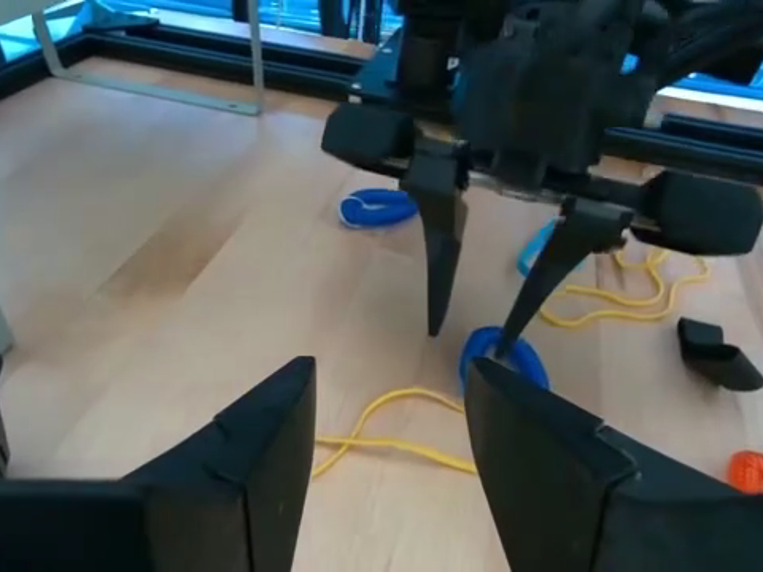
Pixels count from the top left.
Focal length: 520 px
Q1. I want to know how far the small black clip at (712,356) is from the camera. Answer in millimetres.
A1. Depth: 264 mm.

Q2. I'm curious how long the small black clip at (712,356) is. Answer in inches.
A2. around 2.0 in

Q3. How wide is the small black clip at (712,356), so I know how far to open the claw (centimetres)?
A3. 2.0 cm, roughly.

